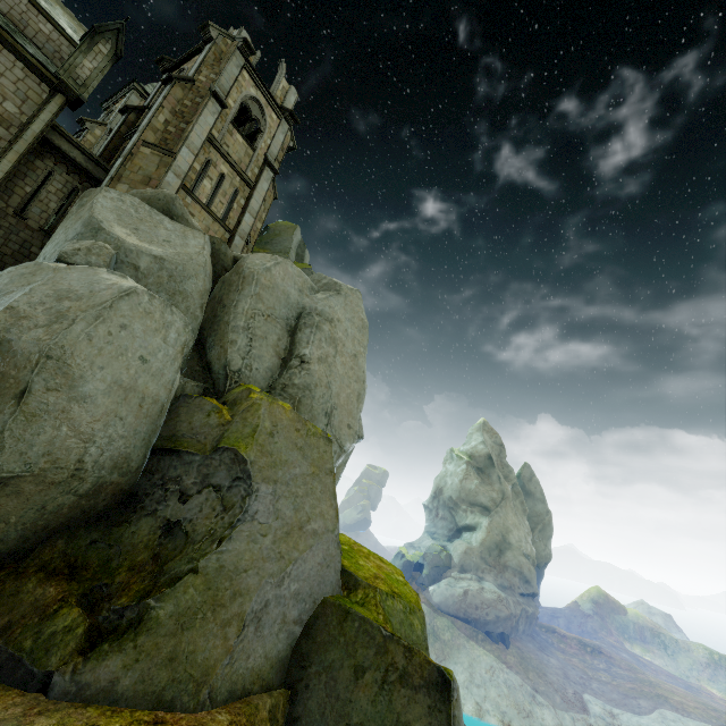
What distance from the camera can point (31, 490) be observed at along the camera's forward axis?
7094mm

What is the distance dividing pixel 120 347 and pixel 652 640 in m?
79.3

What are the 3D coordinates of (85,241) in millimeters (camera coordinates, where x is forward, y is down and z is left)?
(10516, -3533, 8035)

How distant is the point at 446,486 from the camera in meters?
58.5

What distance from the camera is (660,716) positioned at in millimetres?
33094

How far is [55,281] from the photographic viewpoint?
8.31 meters

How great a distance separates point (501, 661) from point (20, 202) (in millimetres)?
50599

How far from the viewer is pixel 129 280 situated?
362 inches

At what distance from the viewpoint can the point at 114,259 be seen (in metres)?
10.5

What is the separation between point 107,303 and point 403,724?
10.8 metres

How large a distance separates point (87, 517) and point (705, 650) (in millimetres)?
78939

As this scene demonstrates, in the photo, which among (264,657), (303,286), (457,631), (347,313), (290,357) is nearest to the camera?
(264,657)

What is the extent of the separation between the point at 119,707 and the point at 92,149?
34.8 m

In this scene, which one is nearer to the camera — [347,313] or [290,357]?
[290,357]

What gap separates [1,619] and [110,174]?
54.9 ft

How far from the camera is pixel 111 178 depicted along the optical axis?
15.6 m

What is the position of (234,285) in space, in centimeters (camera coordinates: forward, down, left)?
(1457, -312, 517)

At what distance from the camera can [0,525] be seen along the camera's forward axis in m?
6.97

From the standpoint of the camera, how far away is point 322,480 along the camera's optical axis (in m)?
10.7

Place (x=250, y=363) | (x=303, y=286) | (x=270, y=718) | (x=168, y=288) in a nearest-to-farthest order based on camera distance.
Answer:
(x=270, y=718)
(x=168, y=288)
(x=250, y=363)
(x=303, y=286)

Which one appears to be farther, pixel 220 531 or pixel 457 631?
pixel 457 631

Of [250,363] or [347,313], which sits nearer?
[250,363]

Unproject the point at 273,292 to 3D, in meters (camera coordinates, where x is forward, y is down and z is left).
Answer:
(15.17, -2.96, 3.72)
